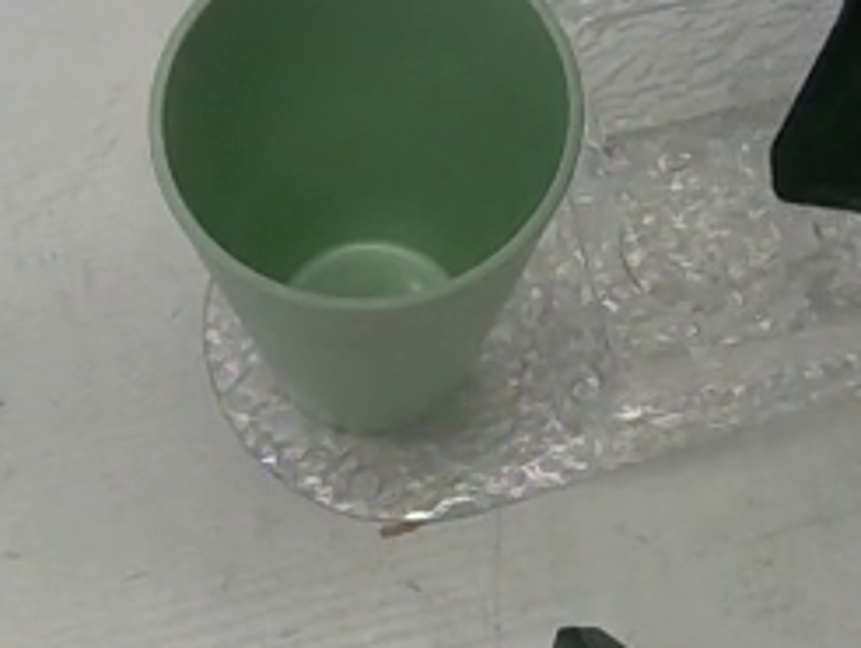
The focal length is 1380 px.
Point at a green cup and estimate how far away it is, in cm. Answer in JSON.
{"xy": [365, 159], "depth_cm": 36.3}
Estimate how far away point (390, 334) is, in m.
0.283
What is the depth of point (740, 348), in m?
0.393
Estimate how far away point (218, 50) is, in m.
0.296
